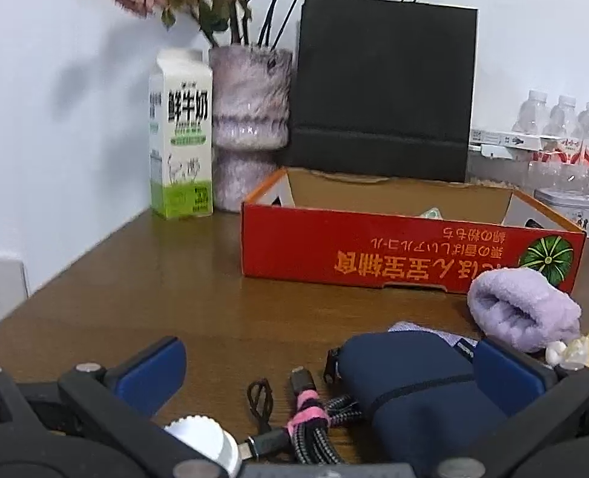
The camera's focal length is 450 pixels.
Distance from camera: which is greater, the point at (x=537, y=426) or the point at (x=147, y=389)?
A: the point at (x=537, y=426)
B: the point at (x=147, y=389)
B

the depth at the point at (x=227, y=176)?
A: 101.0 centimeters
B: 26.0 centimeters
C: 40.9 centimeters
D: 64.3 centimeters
D

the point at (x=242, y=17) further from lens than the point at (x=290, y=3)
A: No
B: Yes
A

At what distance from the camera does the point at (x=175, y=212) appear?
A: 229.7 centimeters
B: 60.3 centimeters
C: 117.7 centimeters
B

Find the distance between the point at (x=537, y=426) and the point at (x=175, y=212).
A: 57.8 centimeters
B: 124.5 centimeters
A

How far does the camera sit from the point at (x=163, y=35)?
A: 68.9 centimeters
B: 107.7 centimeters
A

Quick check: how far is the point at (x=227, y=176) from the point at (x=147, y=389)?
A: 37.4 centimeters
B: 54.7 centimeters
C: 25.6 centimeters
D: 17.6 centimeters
B

